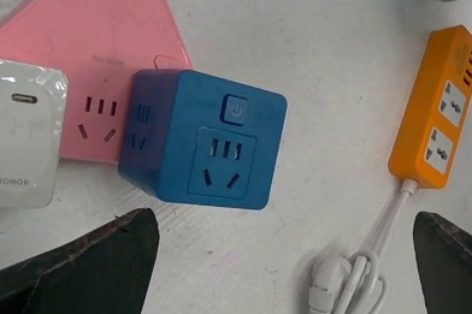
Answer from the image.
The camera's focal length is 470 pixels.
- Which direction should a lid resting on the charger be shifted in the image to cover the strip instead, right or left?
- Right
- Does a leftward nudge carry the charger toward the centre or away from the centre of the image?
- Away from the centre
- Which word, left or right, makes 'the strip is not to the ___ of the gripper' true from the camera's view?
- Left
